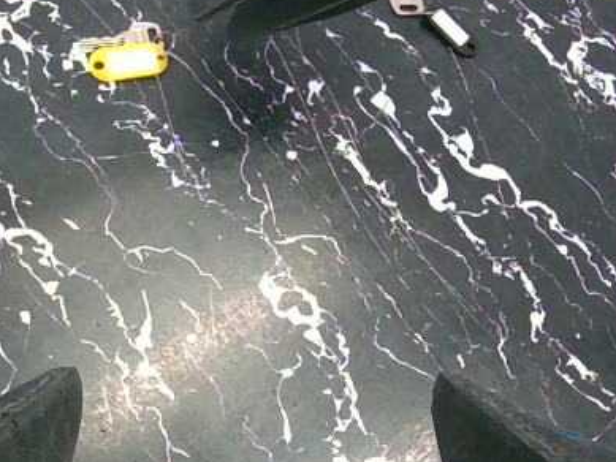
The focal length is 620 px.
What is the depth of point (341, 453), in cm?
34.8
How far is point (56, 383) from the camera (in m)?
0.132
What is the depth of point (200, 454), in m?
0.334
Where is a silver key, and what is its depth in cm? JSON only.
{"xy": [407, 3], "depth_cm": 44.8}
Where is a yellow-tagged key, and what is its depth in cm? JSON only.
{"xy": [143, 59], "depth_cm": 39.1}
